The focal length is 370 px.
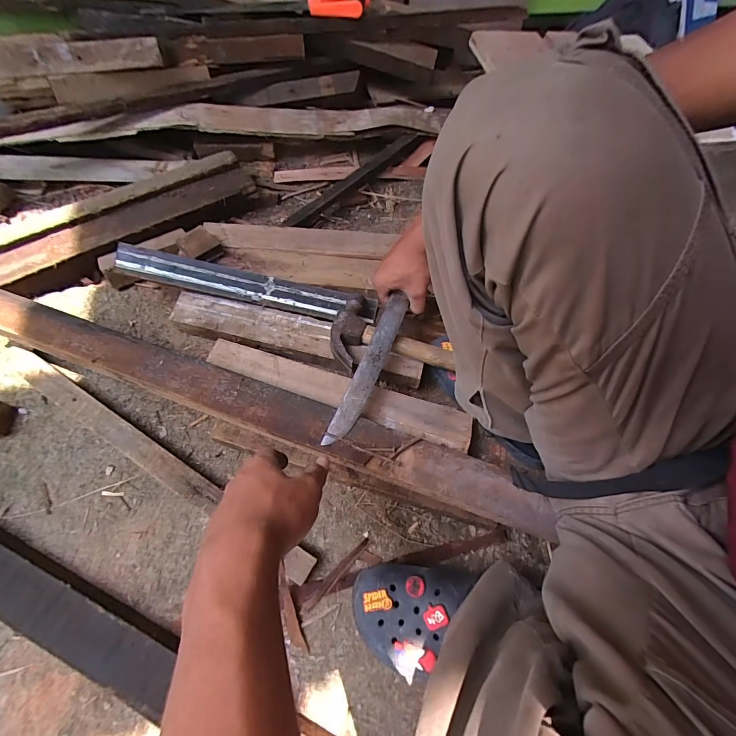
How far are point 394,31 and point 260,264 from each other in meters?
0.57

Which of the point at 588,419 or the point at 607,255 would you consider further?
the point at 588,419

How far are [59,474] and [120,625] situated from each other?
0.22m

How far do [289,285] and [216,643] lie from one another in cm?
49.4

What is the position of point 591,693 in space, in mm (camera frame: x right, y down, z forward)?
(82, 119, 134)

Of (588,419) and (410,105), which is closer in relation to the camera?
(588,419)

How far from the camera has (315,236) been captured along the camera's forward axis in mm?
641

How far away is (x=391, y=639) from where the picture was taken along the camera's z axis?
397 mm

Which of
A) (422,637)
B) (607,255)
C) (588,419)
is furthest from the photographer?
(422,637)

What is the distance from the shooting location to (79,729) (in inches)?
15.06

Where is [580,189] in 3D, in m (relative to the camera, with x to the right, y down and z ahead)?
(0.091, -0.077, 0.157)

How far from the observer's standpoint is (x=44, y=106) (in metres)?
0.64

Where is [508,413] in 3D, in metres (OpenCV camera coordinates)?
(0.149, 0.048, 0.387)

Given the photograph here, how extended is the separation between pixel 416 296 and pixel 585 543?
352 mm

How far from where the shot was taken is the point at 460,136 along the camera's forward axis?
0.590 ft

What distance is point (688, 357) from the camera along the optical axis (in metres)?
0.22

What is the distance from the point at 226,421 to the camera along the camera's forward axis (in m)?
0.49

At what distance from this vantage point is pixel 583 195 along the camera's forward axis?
0.16m

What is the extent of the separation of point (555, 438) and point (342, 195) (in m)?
0.64

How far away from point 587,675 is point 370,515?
36.5 centimetres

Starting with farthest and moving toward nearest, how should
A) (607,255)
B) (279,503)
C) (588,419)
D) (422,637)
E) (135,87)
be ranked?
(135,87) > (422,637) > (588,419) > (279,503) > (607,255)

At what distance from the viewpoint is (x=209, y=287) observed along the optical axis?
0.56 m

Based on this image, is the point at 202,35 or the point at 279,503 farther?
the point at 202,35
